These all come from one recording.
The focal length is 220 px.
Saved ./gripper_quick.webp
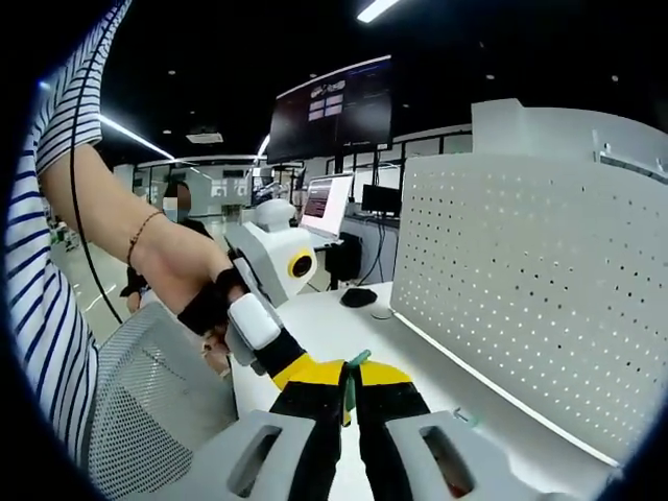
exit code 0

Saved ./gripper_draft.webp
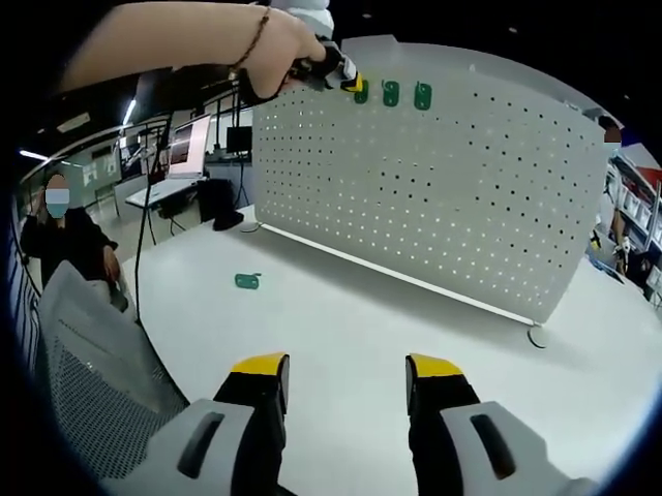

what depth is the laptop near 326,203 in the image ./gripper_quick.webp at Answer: 84.0 cm
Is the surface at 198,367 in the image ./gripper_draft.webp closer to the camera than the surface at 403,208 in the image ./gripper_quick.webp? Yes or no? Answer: Yes
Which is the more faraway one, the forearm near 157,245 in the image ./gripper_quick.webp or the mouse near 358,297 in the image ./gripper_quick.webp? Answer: The mouse
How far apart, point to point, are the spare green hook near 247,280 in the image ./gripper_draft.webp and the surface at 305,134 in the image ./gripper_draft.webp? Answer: 29.1 cm
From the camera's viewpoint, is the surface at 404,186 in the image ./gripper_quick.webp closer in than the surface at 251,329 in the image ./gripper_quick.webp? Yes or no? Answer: No
